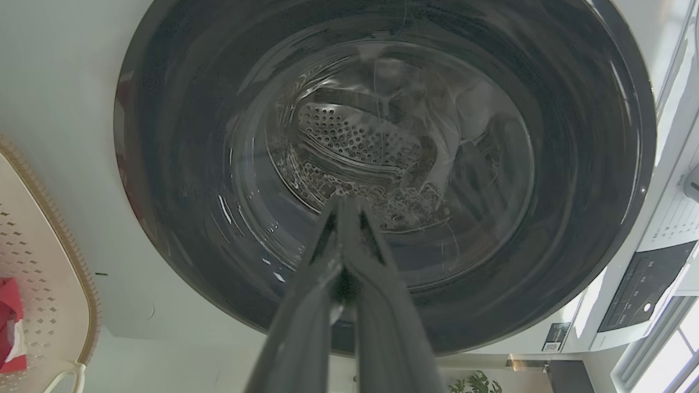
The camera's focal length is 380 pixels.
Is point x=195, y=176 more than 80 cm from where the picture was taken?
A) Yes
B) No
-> B
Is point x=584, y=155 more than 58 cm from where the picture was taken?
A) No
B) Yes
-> A
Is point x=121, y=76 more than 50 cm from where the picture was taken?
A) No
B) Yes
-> A
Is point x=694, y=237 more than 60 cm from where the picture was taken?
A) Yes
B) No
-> B
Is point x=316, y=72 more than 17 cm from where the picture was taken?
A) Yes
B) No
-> A
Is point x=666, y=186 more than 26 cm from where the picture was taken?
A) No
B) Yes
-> B
